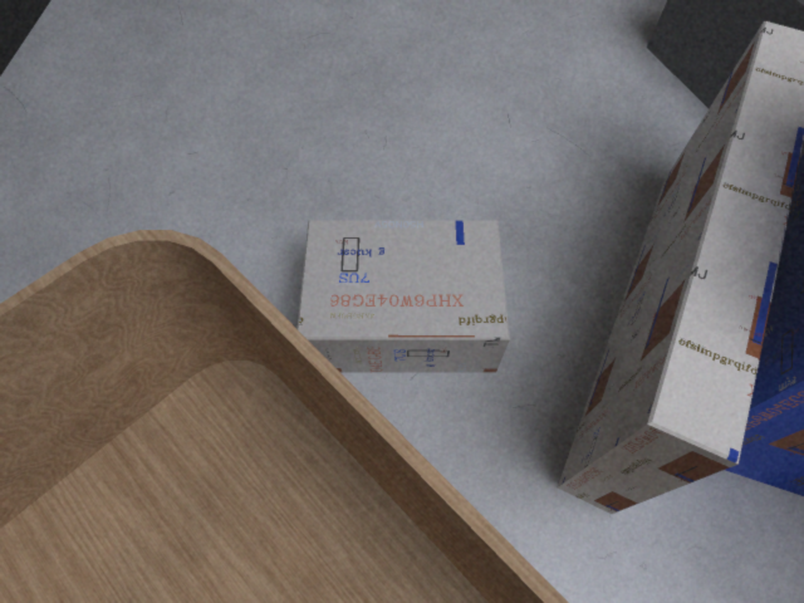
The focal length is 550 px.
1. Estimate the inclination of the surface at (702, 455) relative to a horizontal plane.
89°
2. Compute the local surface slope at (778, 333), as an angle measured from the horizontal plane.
90°
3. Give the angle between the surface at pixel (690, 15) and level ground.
90°
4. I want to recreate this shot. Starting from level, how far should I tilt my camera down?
62°
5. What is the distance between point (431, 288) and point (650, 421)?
10.9 cm
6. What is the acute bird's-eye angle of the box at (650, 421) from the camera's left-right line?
64°
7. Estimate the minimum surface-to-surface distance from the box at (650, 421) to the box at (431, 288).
4.2 cm
